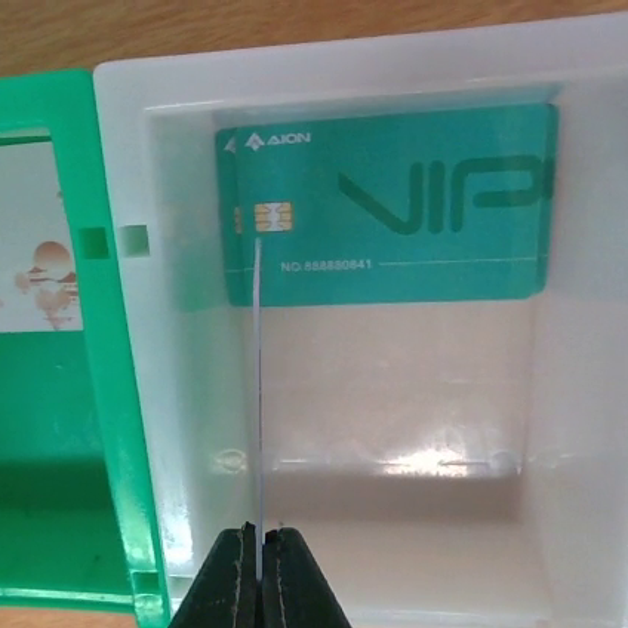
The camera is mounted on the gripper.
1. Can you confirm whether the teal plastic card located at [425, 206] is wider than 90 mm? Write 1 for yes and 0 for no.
0
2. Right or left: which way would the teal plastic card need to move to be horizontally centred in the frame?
Left.
